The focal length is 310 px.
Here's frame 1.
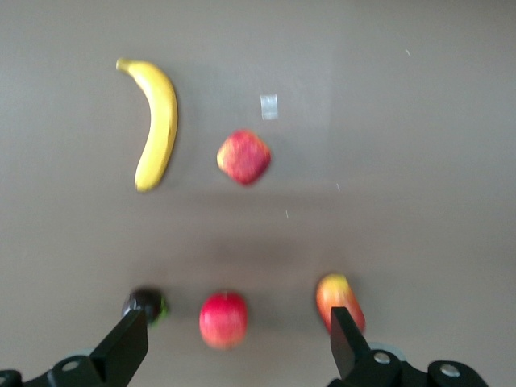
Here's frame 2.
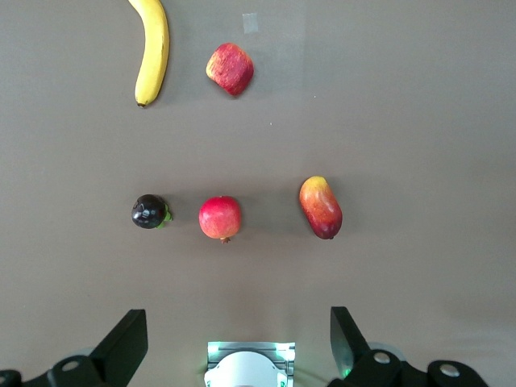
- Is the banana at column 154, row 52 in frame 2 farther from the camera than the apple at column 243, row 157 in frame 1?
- yes
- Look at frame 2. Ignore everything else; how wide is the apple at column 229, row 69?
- ~7.3 centimeters
